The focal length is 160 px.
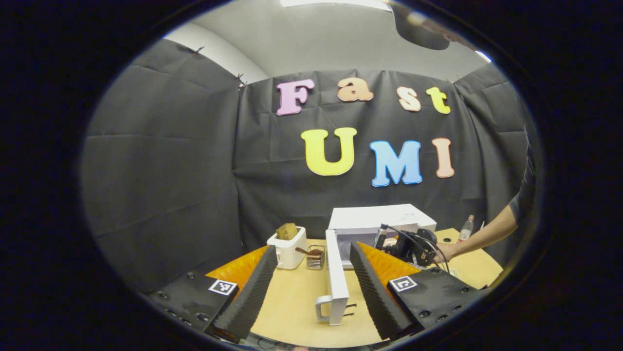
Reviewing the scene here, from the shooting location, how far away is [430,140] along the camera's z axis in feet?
2.638

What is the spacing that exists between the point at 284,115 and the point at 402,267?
1087 millimetres

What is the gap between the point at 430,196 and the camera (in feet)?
2.660

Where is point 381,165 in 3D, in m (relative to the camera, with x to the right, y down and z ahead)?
(0.426, -0.086, 0.875)

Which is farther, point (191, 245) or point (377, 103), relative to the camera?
point (377, 103)

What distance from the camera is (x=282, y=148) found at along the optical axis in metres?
0.968

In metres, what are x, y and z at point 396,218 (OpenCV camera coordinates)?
(0.354, 0.187, 0.559)

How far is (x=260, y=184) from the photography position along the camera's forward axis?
0.985m

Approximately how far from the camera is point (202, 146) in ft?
2.417

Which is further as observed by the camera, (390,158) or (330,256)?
(390,158)

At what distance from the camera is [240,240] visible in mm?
938

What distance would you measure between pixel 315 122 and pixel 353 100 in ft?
1.054

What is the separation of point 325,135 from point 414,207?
27.13 inches

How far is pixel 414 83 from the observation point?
822mm

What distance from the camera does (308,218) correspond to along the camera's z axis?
0.948m

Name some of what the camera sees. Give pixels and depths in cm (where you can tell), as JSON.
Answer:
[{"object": "white toaster", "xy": [288, 248], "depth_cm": 59.4}, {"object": "small wire basket", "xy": [316, 258]}, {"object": "plastic bottle", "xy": [467, 227]}, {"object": "white microwave oven", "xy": [376, 217], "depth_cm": 60.3}]

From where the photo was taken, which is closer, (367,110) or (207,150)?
(207,150)

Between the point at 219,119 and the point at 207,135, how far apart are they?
0.177 meters
